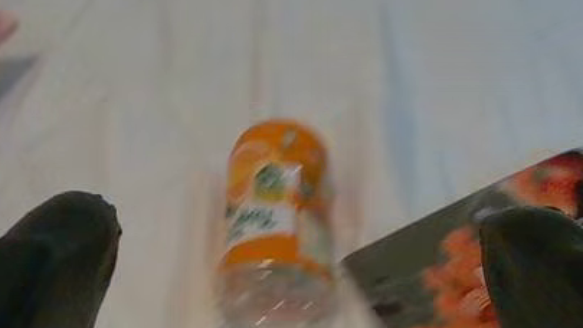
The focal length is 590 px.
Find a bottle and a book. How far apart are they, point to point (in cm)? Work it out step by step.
Bottle: pixel (275, 287), depth ≈ 28.6 cm
Book: pixel (419, 275), depth ≈ 30.0 cm
Gap in the image plane ≈ 7.4 cm
Depth gap = 30.0 - 28.6 = 1.4 cm
Straight-line distance = √(gap in the image plane² + depth gap²) = √(7.4² + 1.4²) = 7.5 cm
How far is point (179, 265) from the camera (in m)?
0.345
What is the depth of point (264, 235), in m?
0.298
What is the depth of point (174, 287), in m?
0.335
